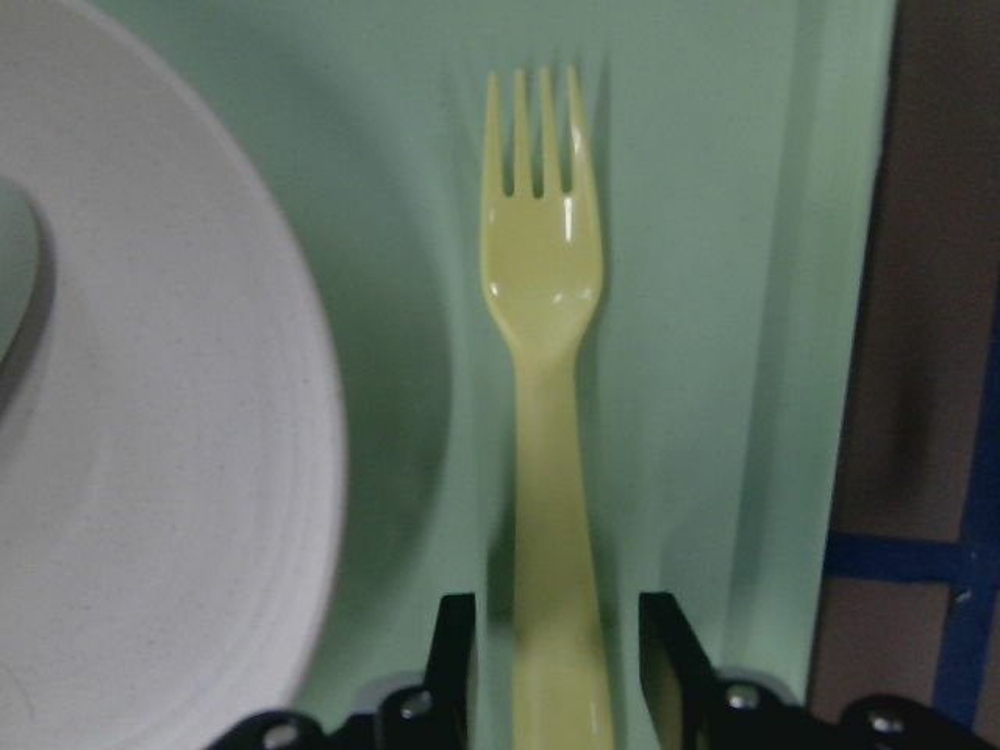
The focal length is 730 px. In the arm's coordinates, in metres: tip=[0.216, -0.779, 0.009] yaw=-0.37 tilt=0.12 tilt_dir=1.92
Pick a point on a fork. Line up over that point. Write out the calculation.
Fork: at (542, 313)
Going straight down, the gripper lands at: (557, 638)
Gap right in the picture ≈ -0.002 m
Gap up in the picture ≈ 0.071 m
Picture right, in the arm's axes = (cos(yaw), sin(yaw)) = (cos(-0.37), sin(-0.37)) = (0.932, -0.362)
Picture up, in the arm's axes = (-sin(yaw), cos(yaw)) = (0.362, 0.932)
Move = gap right × picture right + gap up × picture up = -0.002 × (0.932, -0.362) + 0.071 × (0.362, 0.932) = (0.024, 0.067) m
Target = tip + move = (0.216, -0.779) + (0.024, 0.067) = (0.240, -0.712) m
Length of the move = √(0.024² + 0.067²) = 0.071 m
Lined up before moving (within 0.02 m)? 0.071 ≥ 0.02, so no
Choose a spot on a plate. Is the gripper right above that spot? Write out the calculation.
Plate: at (157, 467)
Going straight down, the gripper lands at: (557, 638)
Gap right in the picture ≈ -0.090 m
Gap up in the picture ≈ 0.039 m
Picture right, in the arm's axes = (cos(yaw), sin(yaw)) = (cos(-0.37), sin(-0.37)) = (0.932, -0.362)
Picture up, in the arm's axes = (-sin(yaw), cos(yaw)) = (0.362, 0.932)
Move = gap right × picture right + gap up × picture up = -0.090 × (0.932, -0.362) + 0.039 × (0.362, 0.932) = (-0.070, 0.069) m
Target = tip + move = (0.216, -0.779) + (-0.070, 0.069) = (0.146, -0.710) m
Length of the move = √((-0.070)² + 0.069²) = 0.098 m
Lined up (within 0.02 m)? 0.098 ≥ 0.02, so no
